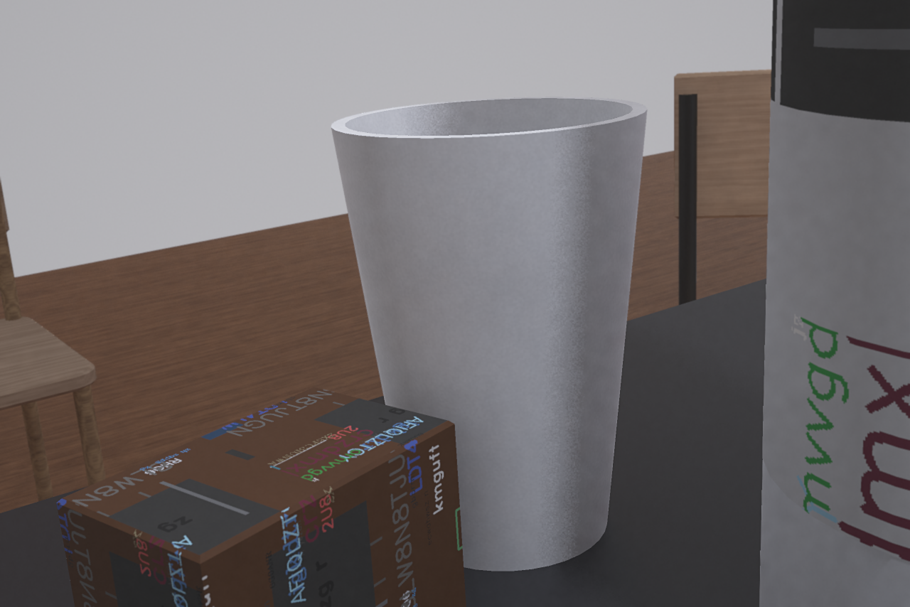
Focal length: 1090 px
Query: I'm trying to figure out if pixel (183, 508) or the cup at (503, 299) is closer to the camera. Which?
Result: pixel (183, 508)
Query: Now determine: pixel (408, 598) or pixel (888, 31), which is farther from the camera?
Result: pixel (408, 598)
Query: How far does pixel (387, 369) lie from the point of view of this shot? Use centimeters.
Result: 24.0
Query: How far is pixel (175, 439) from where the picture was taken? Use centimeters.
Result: 259.1
